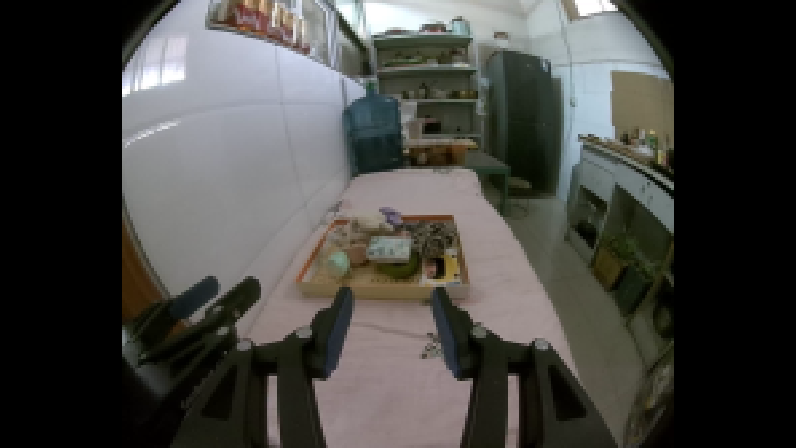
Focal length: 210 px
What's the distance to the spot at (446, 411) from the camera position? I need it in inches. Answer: It's 6.9 in away.
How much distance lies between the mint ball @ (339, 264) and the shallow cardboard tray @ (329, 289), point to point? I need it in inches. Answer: About 2.1 in apart.
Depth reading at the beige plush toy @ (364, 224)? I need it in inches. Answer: I'd say 16.6 in.
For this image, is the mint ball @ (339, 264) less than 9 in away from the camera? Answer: Nope.
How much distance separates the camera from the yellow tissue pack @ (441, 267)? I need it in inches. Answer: It's roughly 14.5 in from the lens.
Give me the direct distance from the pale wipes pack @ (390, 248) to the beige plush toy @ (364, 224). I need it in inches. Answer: I get 3.2 in.
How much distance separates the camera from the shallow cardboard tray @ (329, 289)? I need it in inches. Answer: About 13.6 in from the camera.
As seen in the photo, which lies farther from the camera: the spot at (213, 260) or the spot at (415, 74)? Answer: It would be the spot at (415, 74).
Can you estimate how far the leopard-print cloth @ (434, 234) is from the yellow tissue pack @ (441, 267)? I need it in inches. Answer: Straight line: 2.6 in.
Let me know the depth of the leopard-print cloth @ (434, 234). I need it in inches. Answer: The depth is 15.8 in.
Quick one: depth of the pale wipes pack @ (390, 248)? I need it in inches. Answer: The pale wipes pack @ (390, 248) sits about 15.0 in away.
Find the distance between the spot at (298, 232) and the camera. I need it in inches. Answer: It's roughly 20.8 in from the lens.
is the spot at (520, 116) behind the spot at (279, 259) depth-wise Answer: Yep.
